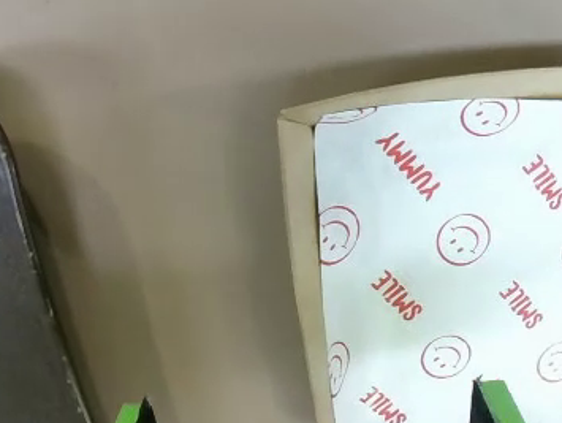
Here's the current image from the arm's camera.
The distance from the camera to point (269, 187) comes out to 17.4 centimeters.
The estimated depth of point (244, 45) from the camera is 16.2 centimeters.
Point (106, 113) is at a depth of 17.0 centimeters.
Comparing how far point (219, 411) and point (149, 27) are from the camera, the nearer is point (149, 27).
In camera coordinates, point (420, 400) has a depth of 19.3 centimeters.
The z-distance from the camera to point (293, 209) is 15.6 centimeters.
The estimated distance from point (244, 45) to point (420, 400) is 13.4 centimeters.
